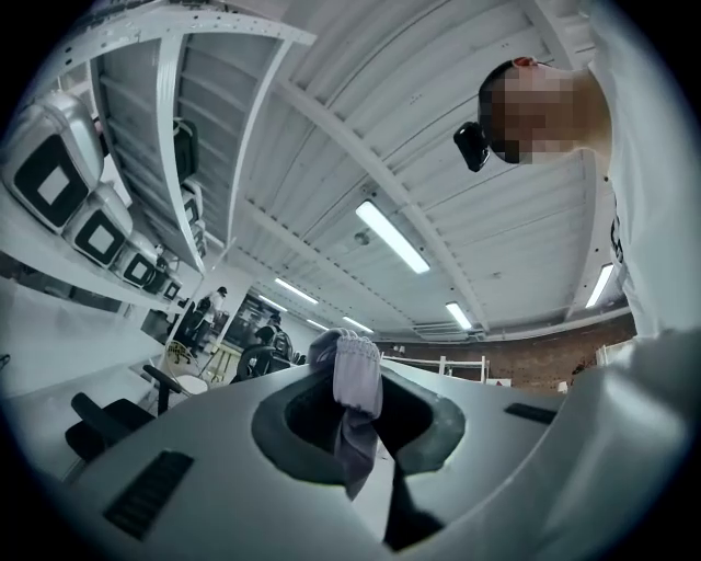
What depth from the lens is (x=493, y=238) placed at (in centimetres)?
165.4

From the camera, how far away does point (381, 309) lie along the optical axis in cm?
412.7

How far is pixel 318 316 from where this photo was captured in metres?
5.48

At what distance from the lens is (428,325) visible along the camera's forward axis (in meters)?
4.14

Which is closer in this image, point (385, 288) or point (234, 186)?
point (234, 186)

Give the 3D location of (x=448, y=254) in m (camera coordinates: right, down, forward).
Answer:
(1.318, -0.326, 2.041)

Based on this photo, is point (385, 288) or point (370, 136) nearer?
point (370, 136)

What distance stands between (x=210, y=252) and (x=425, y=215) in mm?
5436

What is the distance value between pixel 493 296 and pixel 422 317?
1.92 meters

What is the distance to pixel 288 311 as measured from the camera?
5148mm

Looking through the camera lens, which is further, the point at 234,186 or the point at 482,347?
the point at 482,347

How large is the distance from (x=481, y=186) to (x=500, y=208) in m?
0.35

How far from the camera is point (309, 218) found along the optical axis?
2423 mm

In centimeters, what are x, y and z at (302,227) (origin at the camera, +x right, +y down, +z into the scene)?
(-80.1, -85.7, 262.8)

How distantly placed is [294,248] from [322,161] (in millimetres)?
1593

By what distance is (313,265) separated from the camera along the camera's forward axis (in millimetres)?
3469

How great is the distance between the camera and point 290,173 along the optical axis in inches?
71.69
